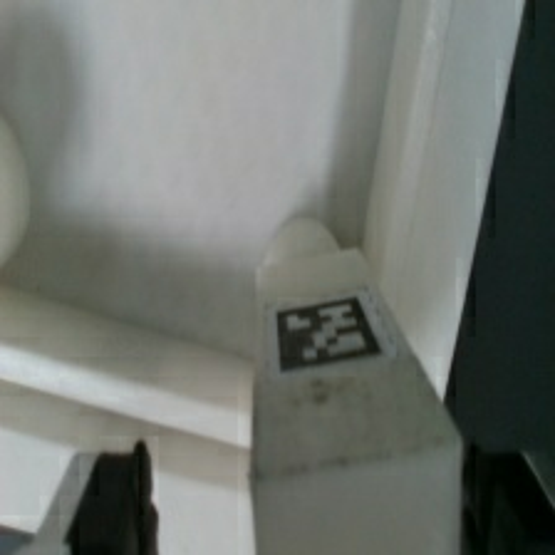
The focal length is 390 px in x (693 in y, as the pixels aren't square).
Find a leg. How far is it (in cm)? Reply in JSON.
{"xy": [323, 335], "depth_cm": 8.4}
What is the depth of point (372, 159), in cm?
13.8
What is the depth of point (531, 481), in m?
0.075
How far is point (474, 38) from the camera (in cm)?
10.9
